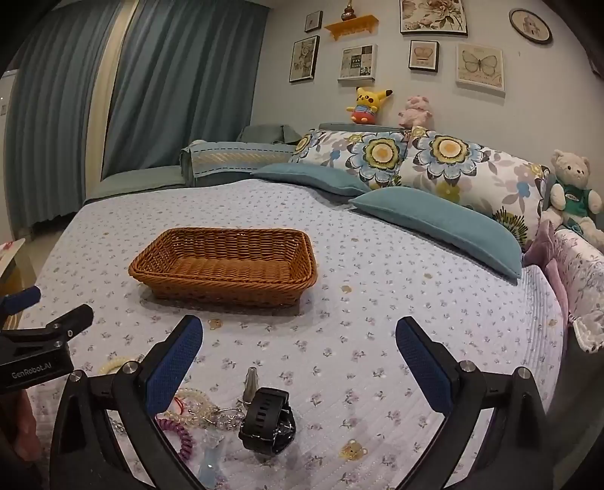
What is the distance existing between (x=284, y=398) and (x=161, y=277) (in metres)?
0.226

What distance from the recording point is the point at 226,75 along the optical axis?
1.841 m

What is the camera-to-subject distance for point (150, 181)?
4.057ft

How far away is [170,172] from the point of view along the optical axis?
4.994 ft

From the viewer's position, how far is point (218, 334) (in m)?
0.276

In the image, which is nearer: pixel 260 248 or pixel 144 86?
pixel 260 248

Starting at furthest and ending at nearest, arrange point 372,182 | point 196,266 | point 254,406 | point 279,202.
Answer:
point 372,182
point 279,202
point 196,266
point 254,406

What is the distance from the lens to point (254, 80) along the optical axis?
204.8 centimetres

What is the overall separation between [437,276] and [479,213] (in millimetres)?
419

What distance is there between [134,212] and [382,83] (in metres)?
1.495

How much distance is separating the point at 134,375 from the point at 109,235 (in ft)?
2.075

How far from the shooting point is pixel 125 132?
145.9 cm

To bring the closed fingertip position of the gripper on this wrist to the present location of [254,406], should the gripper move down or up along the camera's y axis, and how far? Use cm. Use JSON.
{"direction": "down", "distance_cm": 7.7}

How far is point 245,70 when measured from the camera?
192.6 centimetres

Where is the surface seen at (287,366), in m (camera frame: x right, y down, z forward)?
(-0.015, 0.132, 0.242)

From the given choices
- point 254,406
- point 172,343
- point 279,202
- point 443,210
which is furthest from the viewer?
point 279,202

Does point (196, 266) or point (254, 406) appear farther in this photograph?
point (196, 266)

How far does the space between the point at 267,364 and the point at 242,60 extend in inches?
110.25

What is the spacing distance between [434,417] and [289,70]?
2388 mm

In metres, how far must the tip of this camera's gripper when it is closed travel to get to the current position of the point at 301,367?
0.148

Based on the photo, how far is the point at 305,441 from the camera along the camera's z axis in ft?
0.512

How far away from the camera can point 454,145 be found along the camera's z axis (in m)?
0.723

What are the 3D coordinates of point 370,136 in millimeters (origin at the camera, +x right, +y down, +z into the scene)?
(346, -574, 1019)

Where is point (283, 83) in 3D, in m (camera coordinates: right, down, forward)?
(-0.162, -1.566, 1.753)

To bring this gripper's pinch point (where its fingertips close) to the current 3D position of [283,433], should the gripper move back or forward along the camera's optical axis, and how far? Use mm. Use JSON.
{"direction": "forward", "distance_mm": 29}

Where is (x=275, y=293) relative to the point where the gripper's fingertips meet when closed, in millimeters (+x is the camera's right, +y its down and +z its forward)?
(-36, 20, 175)
